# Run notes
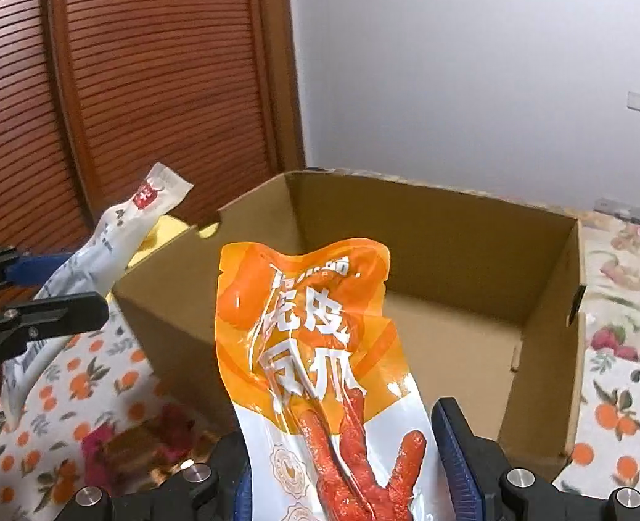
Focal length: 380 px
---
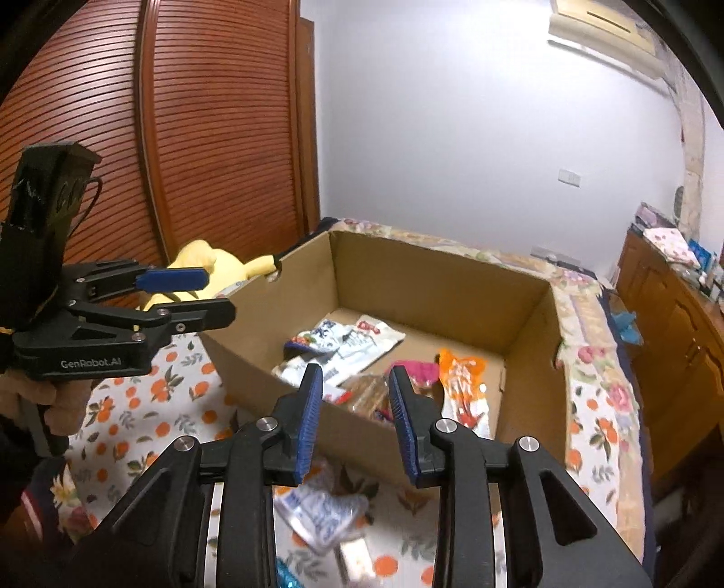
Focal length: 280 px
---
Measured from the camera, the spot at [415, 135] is 1692 millimetres away.
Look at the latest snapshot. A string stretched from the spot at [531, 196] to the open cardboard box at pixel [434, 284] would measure 1780 millimetres.
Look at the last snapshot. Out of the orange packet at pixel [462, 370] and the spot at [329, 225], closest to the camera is the orange packet at pixel [462, 370].
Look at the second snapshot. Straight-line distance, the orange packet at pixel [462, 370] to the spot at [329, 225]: 1025 millimetres.
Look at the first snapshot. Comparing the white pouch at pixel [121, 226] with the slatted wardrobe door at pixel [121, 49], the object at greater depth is the slatted wardrobe door.
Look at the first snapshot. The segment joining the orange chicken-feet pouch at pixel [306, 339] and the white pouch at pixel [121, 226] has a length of 115 millimetres.
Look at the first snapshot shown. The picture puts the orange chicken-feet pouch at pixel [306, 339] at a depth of 110 millimetres.
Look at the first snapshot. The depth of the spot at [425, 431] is 94 millimetres.
